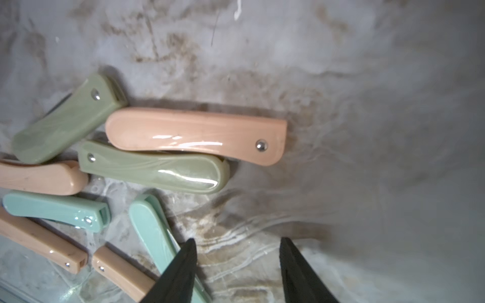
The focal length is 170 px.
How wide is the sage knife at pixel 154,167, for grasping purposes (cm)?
2.1 cm

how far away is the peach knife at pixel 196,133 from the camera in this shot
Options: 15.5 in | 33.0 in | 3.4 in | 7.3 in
3.4 in

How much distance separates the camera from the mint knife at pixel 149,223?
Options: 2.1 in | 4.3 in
4.3 in

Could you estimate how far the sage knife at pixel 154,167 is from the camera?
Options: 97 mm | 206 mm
97 mm

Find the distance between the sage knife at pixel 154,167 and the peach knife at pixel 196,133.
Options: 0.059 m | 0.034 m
0.034 m

